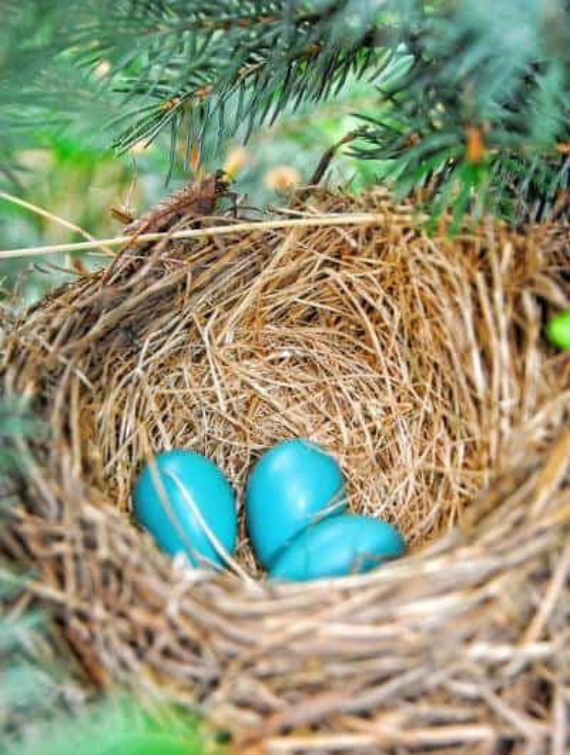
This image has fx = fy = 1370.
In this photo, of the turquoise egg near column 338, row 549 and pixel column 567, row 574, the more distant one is the turquoise egg near column 338, row 549.
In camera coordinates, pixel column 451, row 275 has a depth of 28.8 centimetres.
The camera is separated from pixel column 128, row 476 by 30.7 centimetres.
